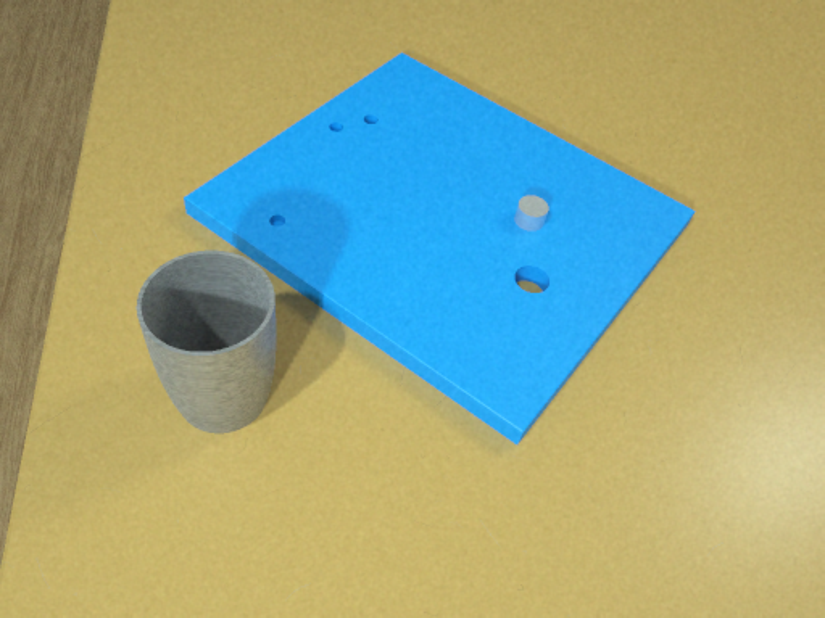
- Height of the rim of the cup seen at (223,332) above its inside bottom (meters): 0.06
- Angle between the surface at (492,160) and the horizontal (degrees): 0
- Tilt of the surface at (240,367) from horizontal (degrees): 89
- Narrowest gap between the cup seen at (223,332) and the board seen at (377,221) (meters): 0.04
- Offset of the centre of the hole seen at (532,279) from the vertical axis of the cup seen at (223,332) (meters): 0.15
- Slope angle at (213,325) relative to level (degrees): 84
